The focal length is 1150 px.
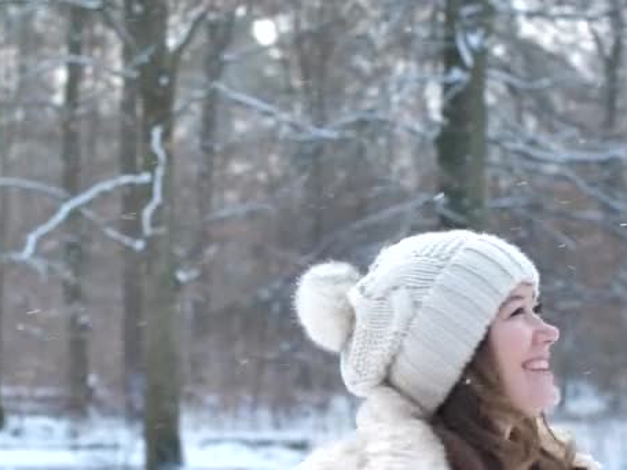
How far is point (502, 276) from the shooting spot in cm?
208

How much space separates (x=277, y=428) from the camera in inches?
485

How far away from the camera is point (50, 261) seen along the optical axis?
1521cm

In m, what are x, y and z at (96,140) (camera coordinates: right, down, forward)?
(-3.55, -1.54, 18.75)

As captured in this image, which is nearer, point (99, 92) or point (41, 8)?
point (41, 8)

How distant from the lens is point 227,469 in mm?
10296

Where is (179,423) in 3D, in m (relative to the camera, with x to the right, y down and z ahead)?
(-1.25, 1.76, 10.66)

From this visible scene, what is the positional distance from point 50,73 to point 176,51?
592 cm

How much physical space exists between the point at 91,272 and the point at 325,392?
757cm

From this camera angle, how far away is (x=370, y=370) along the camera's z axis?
2.10 metres

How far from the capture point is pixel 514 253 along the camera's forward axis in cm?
215

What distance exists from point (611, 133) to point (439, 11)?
7.41 ft

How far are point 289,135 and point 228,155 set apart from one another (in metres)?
3.19

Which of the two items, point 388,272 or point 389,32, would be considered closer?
point 388,272

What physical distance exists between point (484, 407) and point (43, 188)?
36.1 feet

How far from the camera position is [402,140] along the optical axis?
11.1 meters

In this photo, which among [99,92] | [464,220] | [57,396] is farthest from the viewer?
[57,396]

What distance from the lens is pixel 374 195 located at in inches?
470

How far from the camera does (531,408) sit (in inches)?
82.2

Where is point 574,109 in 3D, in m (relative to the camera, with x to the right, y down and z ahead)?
(2.73, -1.32, 11.98)

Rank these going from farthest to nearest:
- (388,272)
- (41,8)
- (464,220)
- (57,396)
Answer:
(57,396) → (41,8) → (464,220) → (388,272)

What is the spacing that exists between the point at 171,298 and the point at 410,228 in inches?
95.1

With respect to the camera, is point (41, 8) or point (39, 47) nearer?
point (41, 8)
